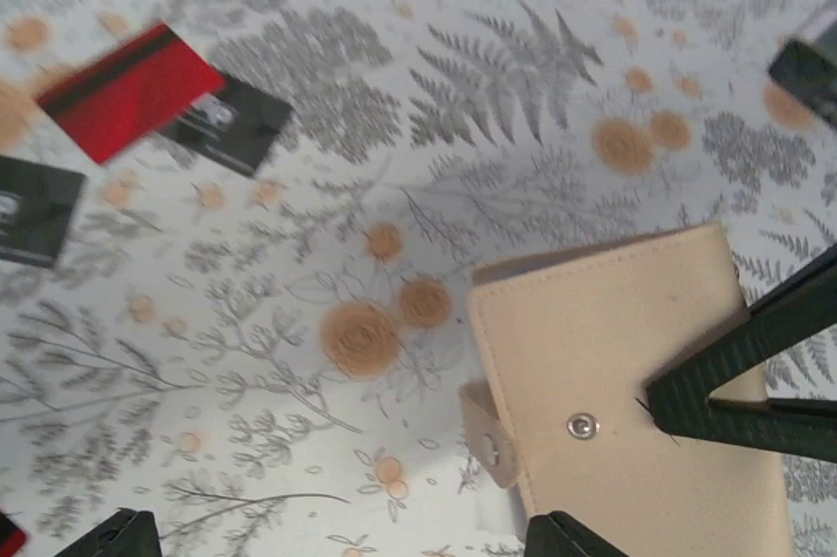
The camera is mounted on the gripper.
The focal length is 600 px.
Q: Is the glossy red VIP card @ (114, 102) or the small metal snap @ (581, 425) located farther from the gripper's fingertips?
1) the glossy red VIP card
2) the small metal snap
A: 1)
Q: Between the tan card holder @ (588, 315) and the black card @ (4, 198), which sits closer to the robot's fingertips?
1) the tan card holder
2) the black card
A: 1)
